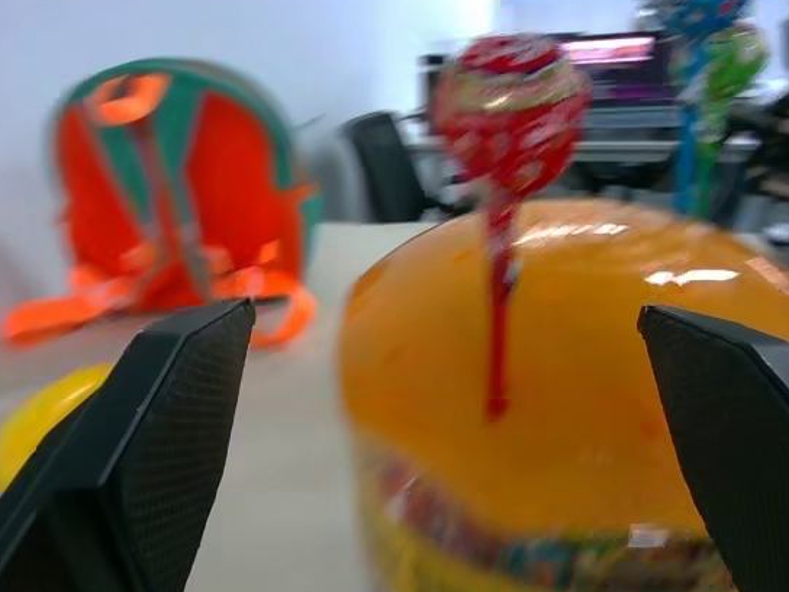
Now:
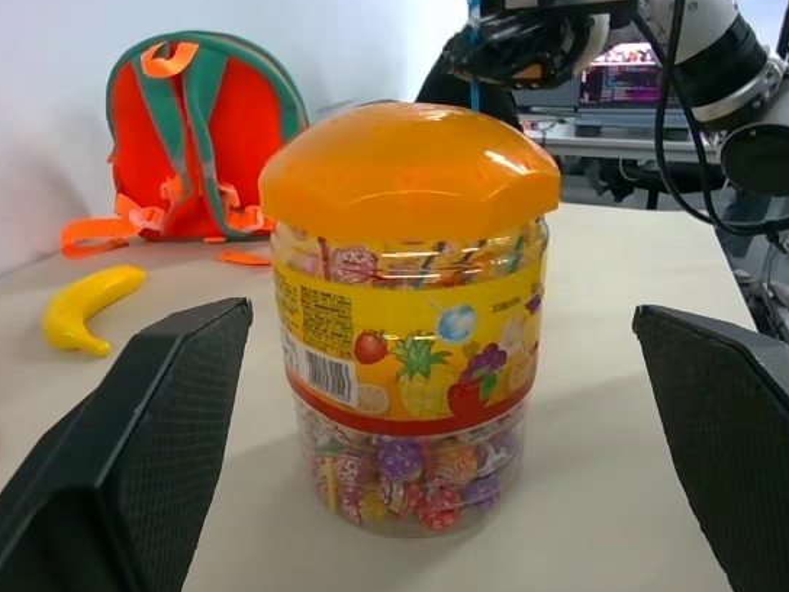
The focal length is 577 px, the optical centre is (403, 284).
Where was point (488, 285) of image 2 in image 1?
hidden
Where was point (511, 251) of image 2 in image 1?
hidden
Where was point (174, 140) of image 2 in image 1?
[141, 199]
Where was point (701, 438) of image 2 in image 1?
on the gripper
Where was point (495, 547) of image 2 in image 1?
out of view
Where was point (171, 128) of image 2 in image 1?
[136, 185]
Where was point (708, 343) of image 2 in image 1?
on the gripper
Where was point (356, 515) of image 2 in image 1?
out of view
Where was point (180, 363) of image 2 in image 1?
on the gripper
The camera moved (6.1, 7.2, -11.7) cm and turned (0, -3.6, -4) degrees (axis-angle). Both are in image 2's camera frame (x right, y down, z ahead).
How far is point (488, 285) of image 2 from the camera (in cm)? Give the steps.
In image 1: hidden, so can't triangulate
Depth ~ 22.5 cm
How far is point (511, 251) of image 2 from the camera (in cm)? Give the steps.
In image 1: hidden, so can't triangulate
Depth ~ 22.9 cm
